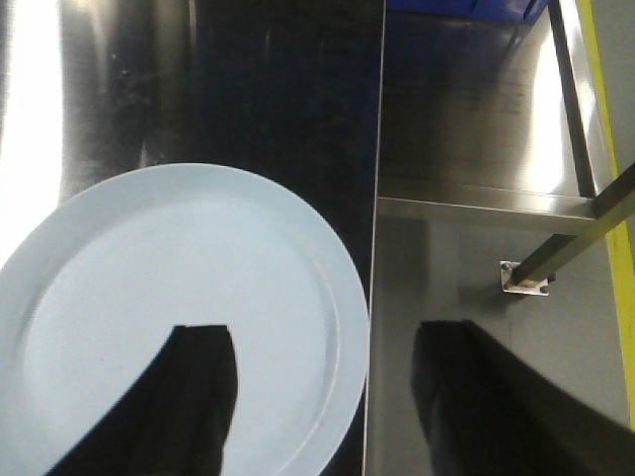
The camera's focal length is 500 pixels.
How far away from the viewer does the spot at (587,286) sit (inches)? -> Estimated at 46.6 in.
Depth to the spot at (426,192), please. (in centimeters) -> Roughly 78.8 cm from the viewpoint.
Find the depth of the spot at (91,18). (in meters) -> Roughly 0.364 m.
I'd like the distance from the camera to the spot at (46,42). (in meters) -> It's roughly 0.352 m from the lens.
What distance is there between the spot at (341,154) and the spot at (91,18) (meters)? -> Estimated: 0.212 m.
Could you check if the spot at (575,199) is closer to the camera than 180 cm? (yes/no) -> Yes.
